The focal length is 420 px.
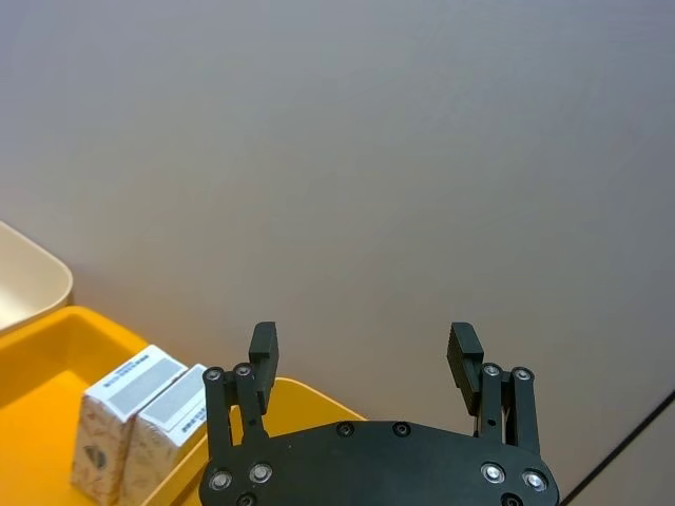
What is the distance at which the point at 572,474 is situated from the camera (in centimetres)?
26.9

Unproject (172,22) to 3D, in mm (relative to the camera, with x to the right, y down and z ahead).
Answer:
(-111, -154, 274)

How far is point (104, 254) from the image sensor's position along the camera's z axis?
1.194 feet

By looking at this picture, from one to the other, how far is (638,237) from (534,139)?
0.246 feet

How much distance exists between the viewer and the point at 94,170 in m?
0.339

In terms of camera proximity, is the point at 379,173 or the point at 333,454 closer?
the point at 333,454

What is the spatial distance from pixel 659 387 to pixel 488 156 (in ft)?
0.538

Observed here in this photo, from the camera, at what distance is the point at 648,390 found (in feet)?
0.775

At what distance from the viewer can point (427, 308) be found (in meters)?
0.271

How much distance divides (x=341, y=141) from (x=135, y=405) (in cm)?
21.3

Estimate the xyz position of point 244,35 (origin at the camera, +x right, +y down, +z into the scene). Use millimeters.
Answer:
(-60, -137, 259)

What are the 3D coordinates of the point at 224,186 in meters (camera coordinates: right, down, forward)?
(-0.083, -0.048, 0.299)

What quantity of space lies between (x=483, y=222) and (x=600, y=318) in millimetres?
85

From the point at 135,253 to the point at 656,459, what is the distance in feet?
1.303

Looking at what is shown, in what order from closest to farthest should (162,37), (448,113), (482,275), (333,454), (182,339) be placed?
(333,454) → (448,113) → (482,275) → (162,37) → (182,339)

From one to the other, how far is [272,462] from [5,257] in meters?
0.425

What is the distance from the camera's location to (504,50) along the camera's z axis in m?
0.211

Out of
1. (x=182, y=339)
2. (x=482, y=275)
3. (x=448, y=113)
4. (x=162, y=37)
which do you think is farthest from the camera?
(x=182, y=339)

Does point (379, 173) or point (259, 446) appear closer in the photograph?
point (259, 446)

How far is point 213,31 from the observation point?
0.870 ft

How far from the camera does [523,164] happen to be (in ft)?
0.737

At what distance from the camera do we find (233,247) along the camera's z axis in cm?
31.2

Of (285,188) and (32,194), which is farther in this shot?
(32,194)
